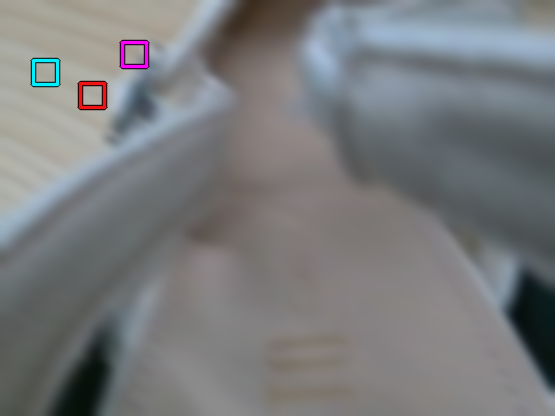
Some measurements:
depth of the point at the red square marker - 18.8 centimetres
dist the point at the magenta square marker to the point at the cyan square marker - 2.9 centimetres
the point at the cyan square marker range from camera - 19.8 centimetres
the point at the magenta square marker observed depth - 19.8 centimetres
